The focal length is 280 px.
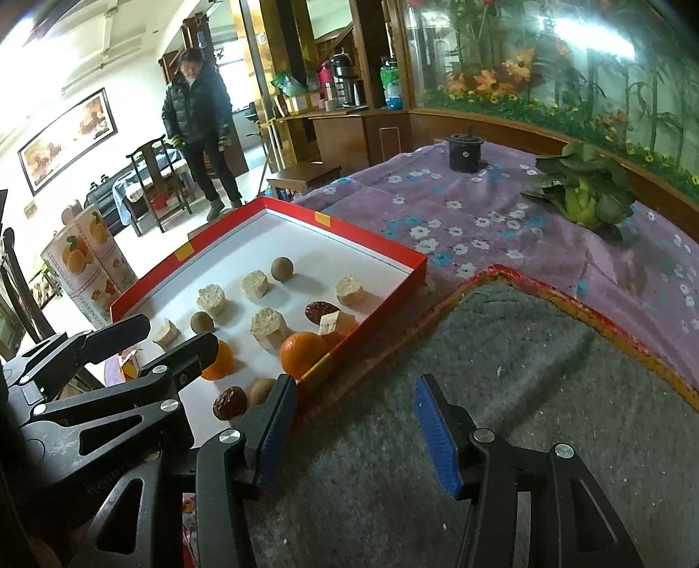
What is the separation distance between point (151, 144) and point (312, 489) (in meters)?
3.075

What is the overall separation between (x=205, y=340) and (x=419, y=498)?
0.144m

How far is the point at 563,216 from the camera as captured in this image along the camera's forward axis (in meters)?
0.307

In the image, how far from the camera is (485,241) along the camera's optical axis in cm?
28.8

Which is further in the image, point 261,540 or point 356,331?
point 356,331

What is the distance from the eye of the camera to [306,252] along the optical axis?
0.302 meters

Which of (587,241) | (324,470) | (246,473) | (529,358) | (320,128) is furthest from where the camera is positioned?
(320,128)

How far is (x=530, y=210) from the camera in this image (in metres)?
0.329

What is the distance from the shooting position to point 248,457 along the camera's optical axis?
0.207 ft

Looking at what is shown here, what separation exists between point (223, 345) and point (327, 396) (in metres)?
0.089

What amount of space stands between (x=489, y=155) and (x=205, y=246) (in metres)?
0.566

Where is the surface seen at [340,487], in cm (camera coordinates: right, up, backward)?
(-0.5, -11.3, -12.9)

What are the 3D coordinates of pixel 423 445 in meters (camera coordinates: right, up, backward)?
(0.044, -0.094, -0.143)

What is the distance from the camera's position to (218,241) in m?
0.347

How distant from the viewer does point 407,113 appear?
1256 millimetres

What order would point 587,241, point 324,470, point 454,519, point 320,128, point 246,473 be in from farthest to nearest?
point 320,128, point 587,241, point 324,470, point 454,519, point 246,473

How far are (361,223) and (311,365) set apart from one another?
0.225 m

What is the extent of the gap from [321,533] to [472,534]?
0.383 feet

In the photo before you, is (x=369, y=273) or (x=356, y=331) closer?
(x=356, y=331)

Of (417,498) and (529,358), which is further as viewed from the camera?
(529,358)

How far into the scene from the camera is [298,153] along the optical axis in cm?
200.5

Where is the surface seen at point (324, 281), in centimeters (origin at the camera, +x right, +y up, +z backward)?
(-2.4, 0.2, -26.3)

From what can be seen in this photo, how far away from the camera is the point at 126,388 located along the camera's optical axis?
0.256ft
